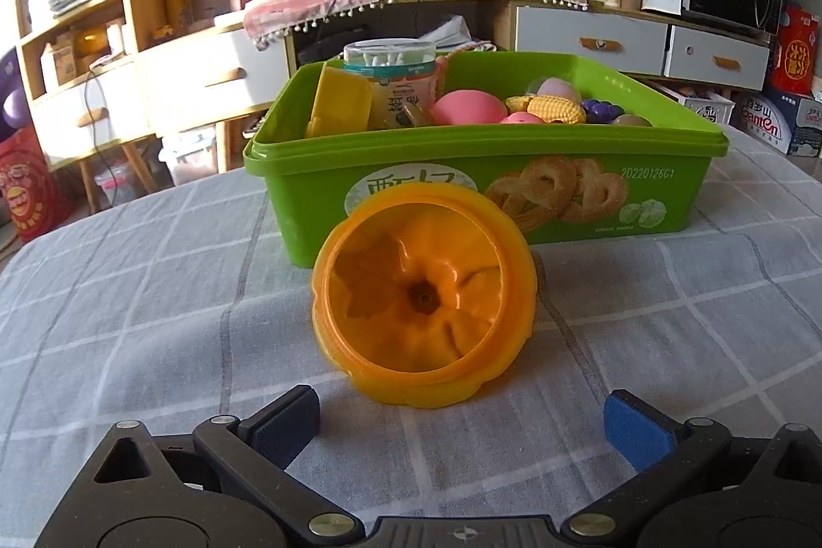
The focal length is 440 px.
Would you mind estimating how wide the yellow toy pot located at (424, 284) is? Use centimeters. 8.1 cm
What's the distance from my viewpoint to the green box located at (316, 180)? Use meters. 0.177 m
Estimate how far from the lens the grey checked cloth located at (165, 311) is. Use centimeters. 19.0 cm
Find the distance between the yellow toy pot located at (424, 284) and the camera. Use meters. 0.176 m
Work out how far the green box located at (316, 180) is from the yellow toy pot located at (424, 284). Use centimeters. 6.5 cm
